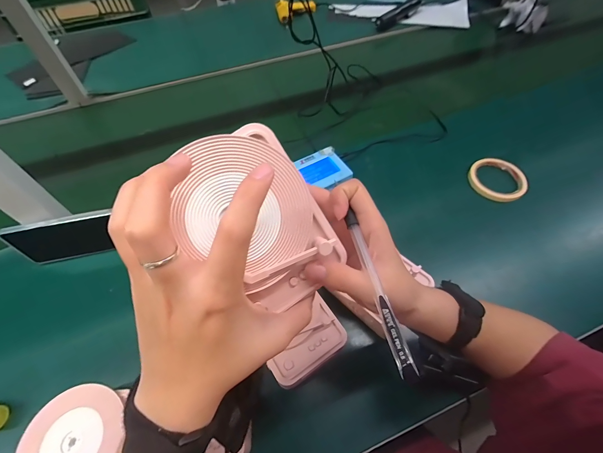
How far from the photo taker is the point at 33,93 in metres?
0.76

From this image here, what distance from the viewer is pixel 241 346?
177mm

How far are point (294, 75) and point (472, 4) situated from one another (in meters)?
0.79

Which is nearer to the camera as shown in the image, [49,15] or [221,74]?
[221,74]

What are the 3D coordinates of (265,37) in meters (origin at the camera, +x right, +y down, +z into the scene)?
(-0.100, -0.532, 0.819)

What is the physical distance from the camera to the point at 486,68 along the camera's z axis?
100.9 centimetres

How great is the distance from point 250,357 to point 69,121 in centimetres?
83.4

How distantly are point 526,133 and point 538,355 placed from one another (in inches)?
40.91

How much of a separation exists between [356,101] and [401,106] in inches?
4.02

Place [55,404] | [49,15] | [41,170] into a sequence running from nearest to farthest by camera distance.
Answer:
[55,404], [41,170], [49,15]

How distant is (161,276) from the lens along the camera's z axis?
5.65 inches

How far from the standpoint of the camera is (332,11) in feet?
3.19

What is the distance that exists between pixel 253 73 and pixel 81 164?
0.46 meters

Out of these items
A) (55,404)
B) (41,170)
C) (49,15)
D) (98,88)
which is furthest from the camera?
(49,15)

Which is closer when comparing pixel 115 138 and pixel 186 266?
pixel 186 266

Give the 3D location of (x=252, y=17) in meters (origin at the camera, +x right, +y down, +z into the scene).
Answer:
(-0.153, -0.645, 0.902)

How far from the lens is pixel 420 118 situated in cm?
62.4

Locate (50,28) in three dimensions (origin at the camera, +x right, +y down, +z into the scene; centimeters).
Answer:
(-87.1, -68.6, 101.3)

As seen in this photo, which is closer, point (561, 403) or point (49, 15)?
point (561, 403)

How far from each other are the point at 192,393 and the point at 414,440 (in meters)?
0.40

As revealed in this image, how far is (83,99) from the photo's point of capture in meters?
0.71

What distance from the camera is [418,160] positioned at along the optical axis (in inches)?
33.63

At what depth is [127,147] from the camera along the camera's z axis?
30.57 inches
